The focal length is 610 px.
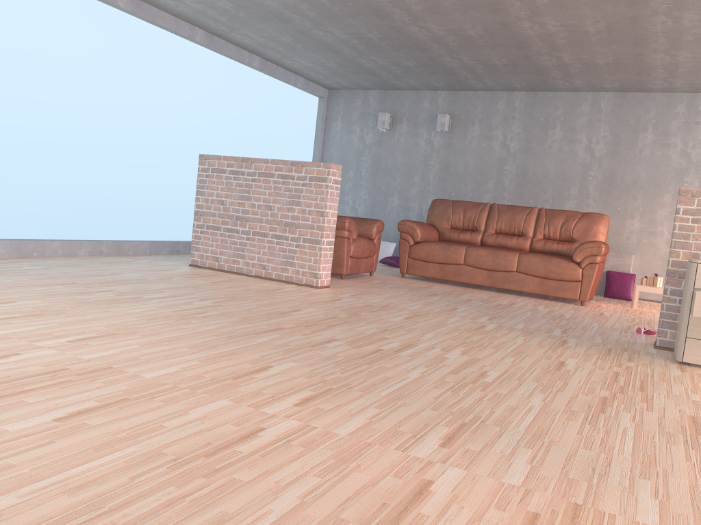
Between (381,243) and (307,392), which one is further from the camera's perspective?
(381,243)

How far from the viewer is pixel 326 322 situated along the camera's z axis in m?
3.63

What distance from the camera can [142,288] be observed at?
412 cm

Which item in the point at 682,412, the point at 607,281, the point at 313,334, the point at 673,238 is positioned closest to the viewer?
the point at 682,412

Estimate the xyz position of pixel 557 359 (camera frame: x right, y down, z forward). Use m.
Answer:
(1.12, 0.53, 3.29)

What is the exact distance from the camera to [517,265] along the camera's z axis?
6.25 meters

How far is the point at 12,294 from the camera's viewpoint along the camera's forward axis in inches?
135

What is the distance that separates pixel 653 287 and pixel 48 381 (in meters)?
5.95

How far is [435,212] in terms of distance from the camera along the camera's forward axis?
7.40 meters

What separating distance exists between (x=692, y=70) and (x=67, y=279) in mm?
6100

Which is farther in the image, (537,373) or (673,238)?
(673,238)

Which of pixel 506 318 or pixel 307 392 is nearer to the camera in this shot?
pixel 307 392

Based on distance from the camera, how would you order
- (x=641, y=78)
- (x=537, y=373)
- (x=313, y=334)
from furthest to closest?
(x=641, y=78), (x=313, y=334), (x=537, y=373)

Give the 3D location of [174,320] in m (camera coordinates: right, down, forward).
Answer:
(-0.93, 0.31, 3.22)

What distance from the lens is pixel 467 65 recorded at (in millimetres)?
6888

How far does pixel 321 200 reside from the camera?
5085mm

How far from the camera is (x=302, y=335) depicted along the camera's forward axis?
125 inches

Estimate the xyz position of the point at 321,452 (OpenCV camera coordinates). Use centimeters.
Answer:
(-8, 53, 168)

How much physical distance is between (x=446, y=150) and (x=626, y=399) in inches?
242

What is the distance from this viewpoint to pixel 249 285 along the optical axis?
4.87m

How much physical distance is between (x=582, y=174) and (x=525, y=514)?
6.83m

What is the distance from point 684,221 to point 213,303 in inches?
120

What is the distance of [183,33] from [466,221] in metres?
3.76
